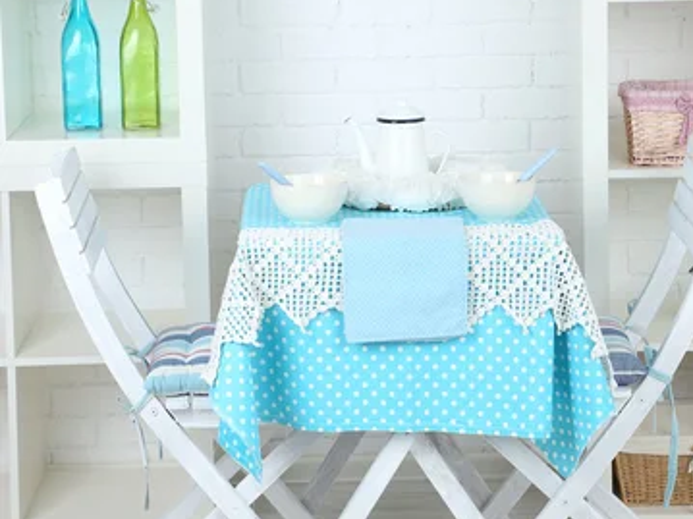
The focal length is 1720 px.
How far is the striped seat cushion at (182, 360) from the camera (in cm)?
348.8
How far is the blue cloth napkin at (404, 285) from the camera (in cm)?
323.2
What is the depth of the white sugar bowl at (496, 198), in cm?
338.3
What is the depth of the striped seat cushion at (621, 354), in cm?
345.3
